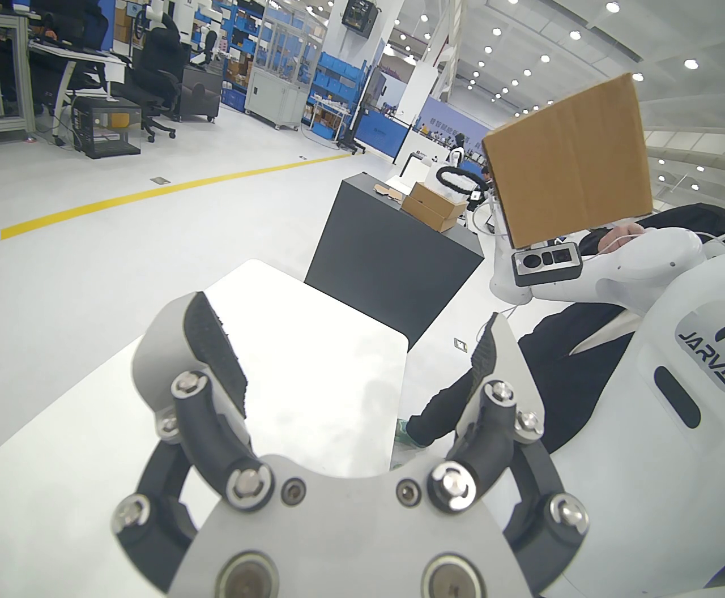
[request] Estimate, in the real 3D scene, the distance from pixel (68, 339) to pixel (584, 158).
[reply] 64.5 inches.
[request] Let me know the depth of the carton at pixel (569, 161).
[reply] 5.9 inches.
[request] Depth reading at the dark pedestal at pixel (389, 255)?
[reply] 50.9 inches.
